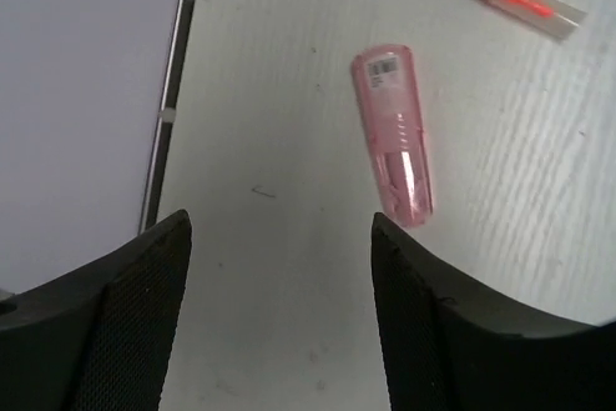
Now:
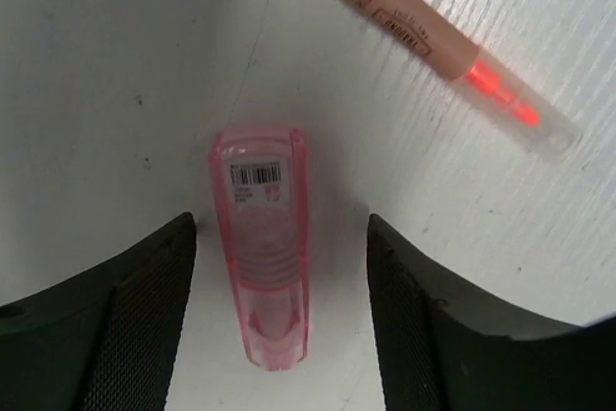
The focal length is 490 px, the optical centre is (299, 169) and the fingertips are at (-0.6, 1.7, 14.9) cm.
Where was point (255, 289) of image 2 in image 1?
[388, 150]
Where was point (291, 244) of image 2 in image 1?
[410, 115]
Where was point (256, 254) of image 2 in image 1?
[388, 122]
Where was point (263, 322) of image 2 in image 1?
[397, 178]
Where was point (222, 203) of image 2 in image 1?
[365, 91]
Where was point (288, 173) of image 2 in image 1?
[402, 64]
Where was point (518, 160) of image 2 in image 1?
[549, 45]
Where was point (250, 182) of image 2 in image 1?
[380, 73]
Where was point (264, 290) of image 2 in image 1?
[395, 151]
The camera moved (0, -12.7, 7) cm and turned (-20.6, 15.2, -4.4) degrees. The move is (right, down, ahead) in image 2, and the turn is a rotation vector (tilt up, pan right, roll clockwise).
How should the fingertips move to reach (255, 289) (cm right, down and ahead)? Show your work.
Same point in image 1: (388, 150)
Lens distortion: small
Without the rotation = (388, 150) rotated by (20.6, -15.2, 4.4) degrees = (266, -34)
Disparity in y = -34 - 289 = -323 px
Pixels from centre = -34 - 169 = -203 px
Depth = (focal length * move down - pixels from centre * move ahead) / disparity = (490 * (-12.7) - (-203) * 7) / (-323) = (-6223 - (-1421)) / (-323) = -4802 / (-323) = 14.9 cm
Right of the camera = (x - centre x) * depth / focal length = (255 - 299) * 14.9 / 490 = -1.3 cm
Down from the camera = (y - centre y) * depth / focal length = (289 - 169) * 14.9 / 490 = 3.6 cm
From the fingertips = (right, down, depth) - fingertips = (-1.3, 3.6, 14.9) - (-0.6, 1.7, 14.9) = (-0.7, 1.9, 0.0) cm
Between the fingers? maybe
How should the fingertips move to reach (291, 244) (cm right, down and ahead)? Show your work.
Same point in image 1: (410, 115)
Lens distortion: small
Without the rotation = (410, 115) rotated by (20.6, -15.2, 4.4) degrees = (293, -71)
Disparity in y = -71 - 244 = -315 px
Pixels from centre = -71 - 169 = -240 px
Depth = (focal length * move down - pixels from centre * move ahead) / disparity = (490 * (-12.7) - (-240) * 7) / (-315) = (-6223 - (-1680)) / (-315) = -4543 / (-315) = 14.4 cm
Right of the camera = (x - centre x) * depth / focal length = (291 - 299) * 14.4 / 490 = -0.2 cm
Down from the camera = (y - centre y) * depth / focal length = (244 - 169) * 14.4 / 490 = 2.2 cm
From the fingertips = (right, down, depth) - fingertips = (-0.2, 2.2, 14.4) - (-0.6, 1.7, 14.9) = (0.4, 0.5, -0.5) cm
Between the fingers? yes
